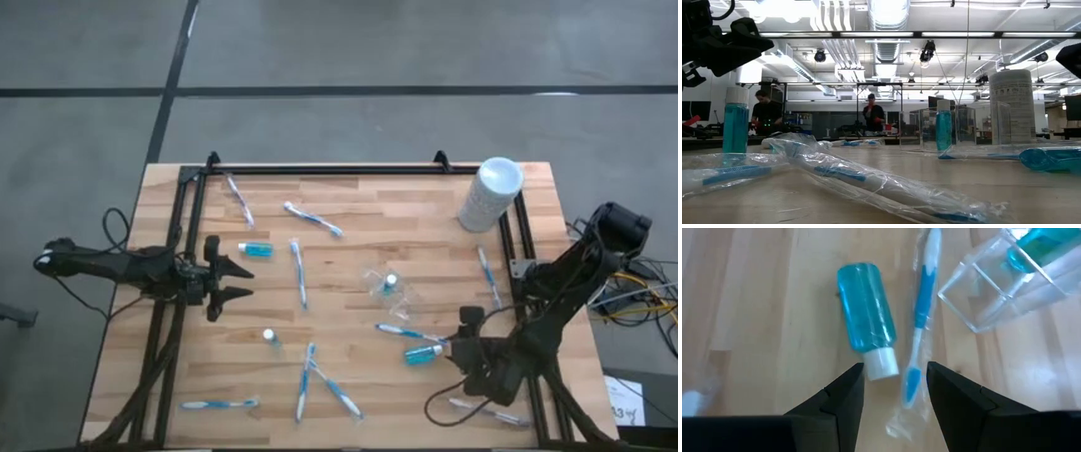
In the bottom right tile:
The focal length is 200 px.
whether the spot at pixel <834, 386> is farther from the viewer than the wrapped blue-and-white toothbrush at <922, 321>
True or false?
false
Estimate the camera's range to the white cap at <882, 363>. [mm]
144 mm.
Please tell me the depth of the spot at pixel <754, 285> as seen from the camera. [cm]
Depth: 15.5 cm.
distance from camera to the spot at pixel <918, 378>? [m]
I'd estimate 0.163 m.
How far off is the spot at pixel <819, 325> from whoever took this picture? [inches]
About 6.2 in.
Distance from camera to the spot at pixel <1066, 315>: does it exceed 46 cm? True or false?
false
